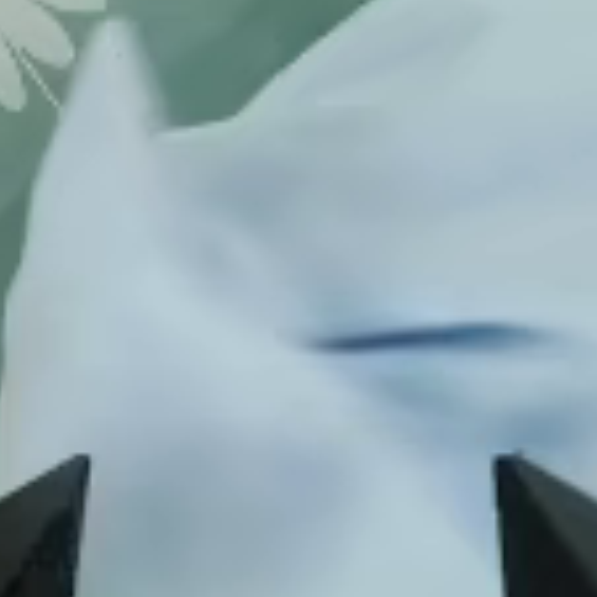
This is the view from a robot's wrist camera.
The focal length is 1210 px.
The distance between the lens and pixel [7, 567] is 152 millimetres.
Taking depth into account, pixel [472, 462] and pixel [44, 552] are 173 millimetres apart.
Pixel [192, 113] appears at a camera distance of 345 millimetres.
